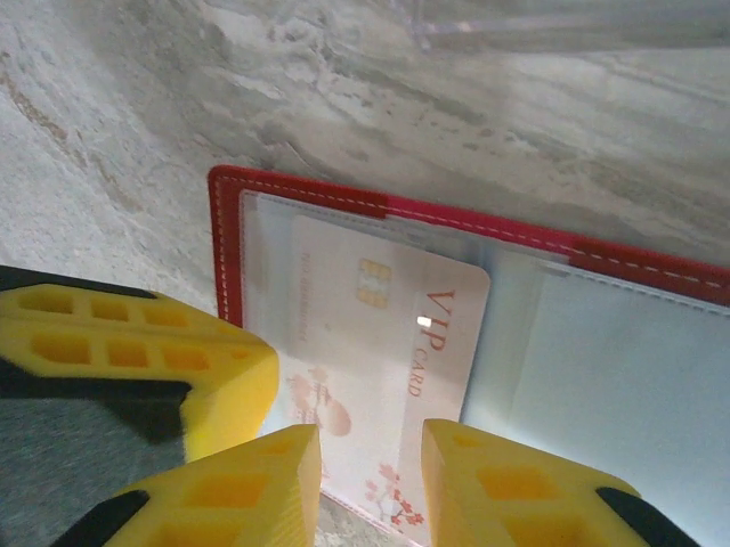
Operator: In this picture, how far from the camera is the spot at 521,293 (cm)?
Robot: 9.2 centimeters
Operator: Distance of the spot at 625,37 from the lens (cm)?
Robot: 7.5 centimeters
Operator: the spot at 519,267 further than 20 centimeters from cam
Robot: no
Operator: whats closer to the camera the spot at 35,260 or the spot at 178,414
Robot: the spot at 178,414
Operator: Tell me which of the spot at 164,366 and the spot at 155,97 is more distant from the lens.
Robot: the spot at 155,97
